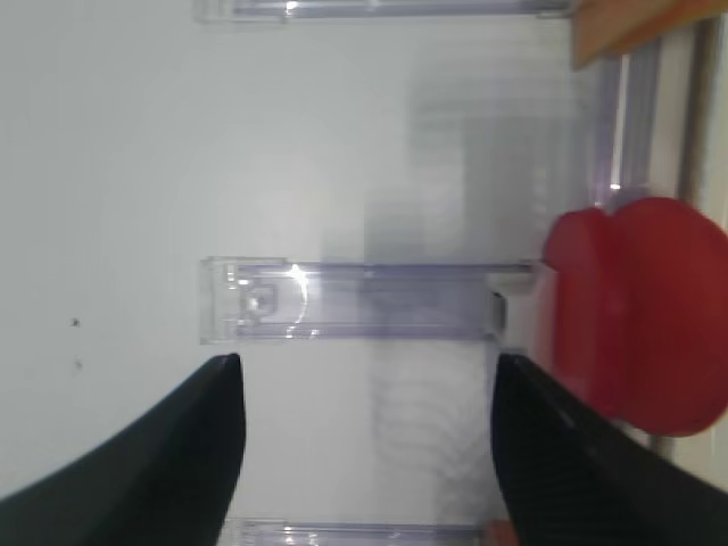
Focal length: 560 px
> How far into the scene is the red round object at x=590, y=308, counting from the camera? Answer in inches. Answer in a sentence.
The photo places the red round object at x=590, y=308 at a depth of 7 in.
